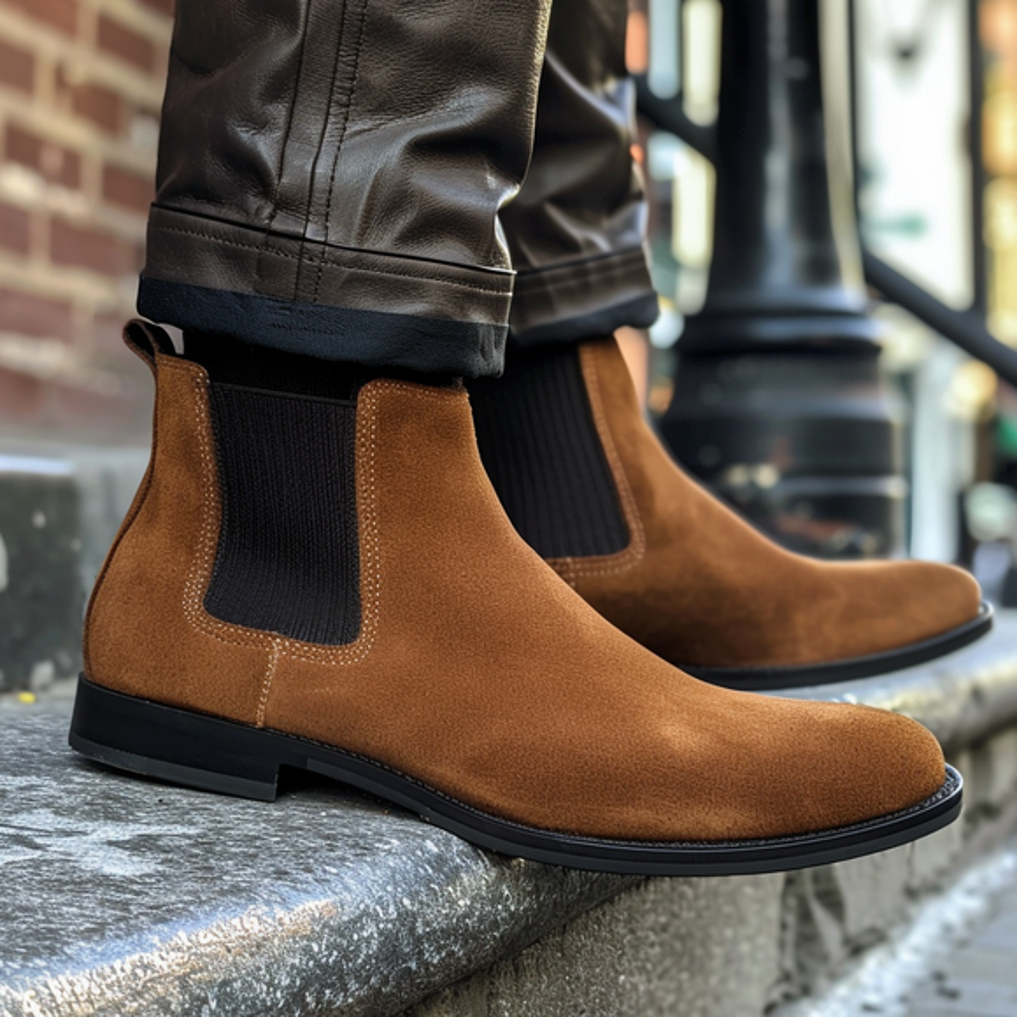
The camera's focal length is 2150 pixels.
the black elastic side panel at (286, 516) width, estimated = 4.5 cm
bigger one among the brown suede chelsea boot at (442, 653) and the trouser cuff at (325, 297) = the brown suede chelsea boot
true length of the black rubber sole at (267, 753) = 29.8 cm
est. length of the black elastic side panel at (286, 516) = 8.5 cm
